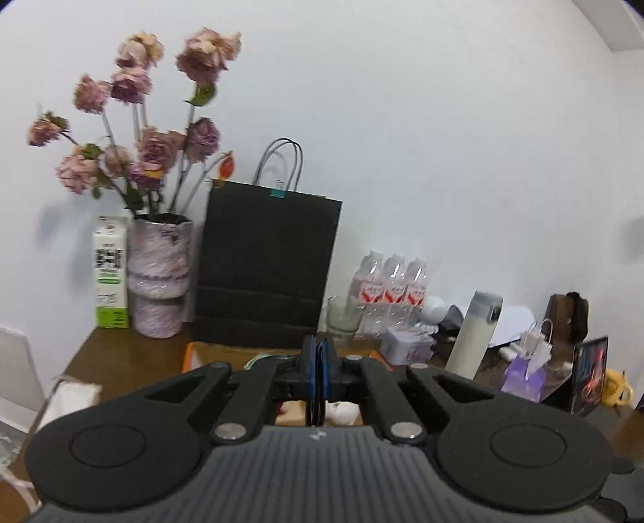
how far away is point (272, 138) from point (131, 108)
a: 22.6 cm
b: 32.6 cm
b
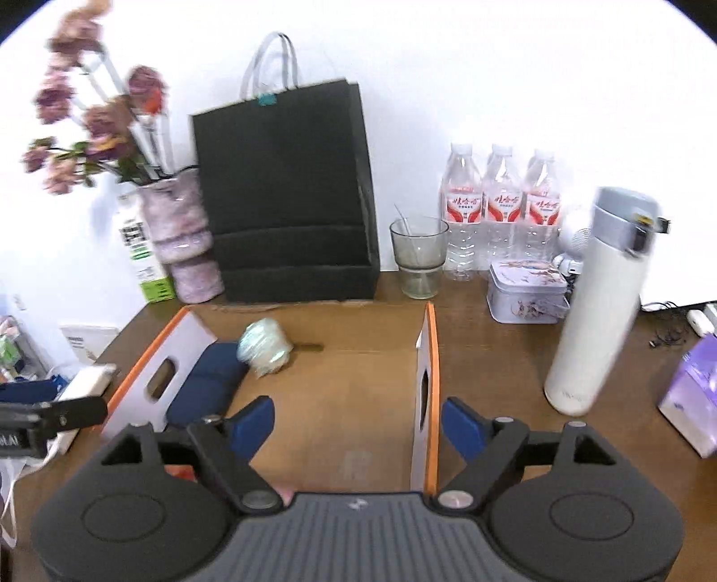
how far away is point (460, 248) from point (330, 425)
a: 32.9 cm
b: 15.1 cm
a
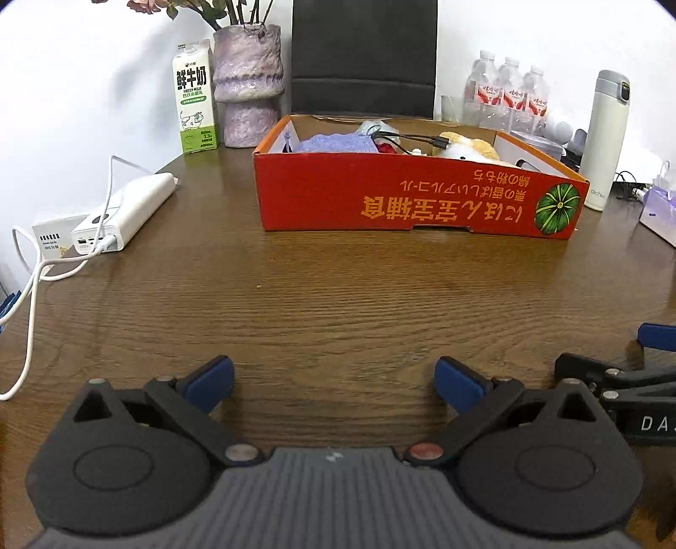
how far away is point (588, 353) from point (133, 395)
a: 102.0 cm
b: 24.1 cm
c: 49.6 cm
b
